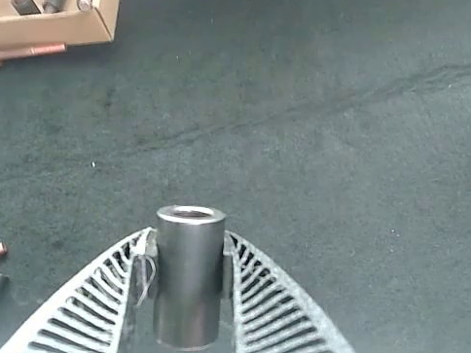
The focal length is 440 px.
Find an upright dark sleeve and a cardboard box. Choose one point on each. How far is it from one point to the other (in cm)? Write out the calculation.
Upright dark sleeve: at (191, 273), depth ≈ 12.3 cm
Cardboard box: at (107, 6), depth ≈ 38.2 cm
Difference in the image plane ≈ 19.7 cm
Depth difference = 38.2 − 12.3 = 25.9 cm
Distance = √(difference in the image plane² + depth difference²) = √(19.7² + 25.9²) = 32.5 cm
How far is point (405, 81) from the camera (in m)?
0.330
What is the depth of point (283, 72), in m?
0.352
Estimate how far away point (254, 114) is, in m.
0.340
